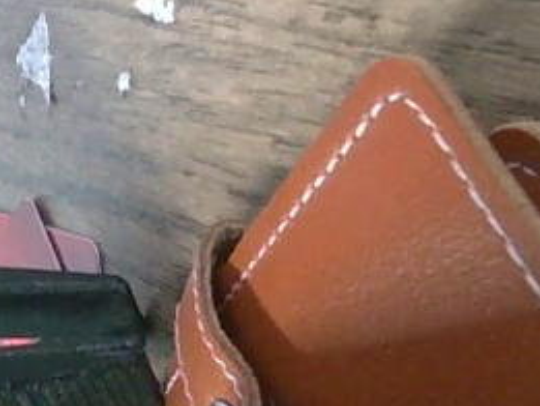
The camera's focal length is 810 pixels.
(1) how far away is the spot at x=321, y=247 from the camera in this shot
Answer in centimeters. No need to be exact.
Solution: ~9 cm
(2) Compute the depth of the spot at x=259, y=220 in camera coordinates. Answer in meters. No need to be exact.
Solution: ~0.10 m
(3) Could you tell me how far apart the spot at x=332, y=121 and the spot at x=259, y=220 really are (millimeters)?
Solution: ~18 mm
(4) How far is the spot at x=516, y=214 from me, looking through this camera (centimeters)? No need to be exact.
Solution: ~7 cm
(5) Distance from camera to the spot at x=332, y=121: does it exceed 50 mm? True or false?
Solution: true
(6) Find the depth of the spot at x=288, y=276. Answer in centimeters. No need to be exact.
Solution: ~9 cm
